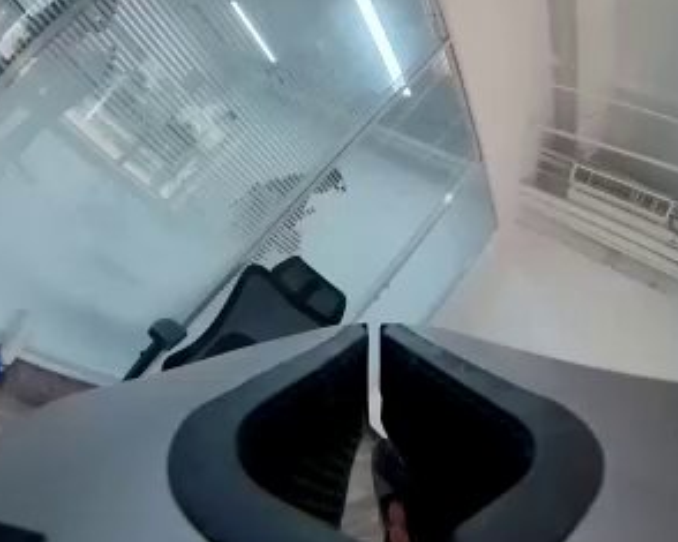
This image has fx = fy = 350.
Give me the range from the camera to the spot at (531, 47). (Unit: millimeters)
1930 millimeters
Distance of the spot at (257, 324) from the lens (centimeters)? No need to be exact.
141 centimeters
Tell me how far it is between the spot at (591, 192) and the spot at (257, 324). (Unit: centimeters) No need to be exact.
273 centimeters
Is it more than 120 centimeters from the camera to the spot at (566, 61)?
yes
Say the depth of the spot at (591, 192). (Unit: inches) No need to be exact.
96 inches
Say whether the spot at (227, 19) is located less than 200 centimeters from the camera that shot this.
yes
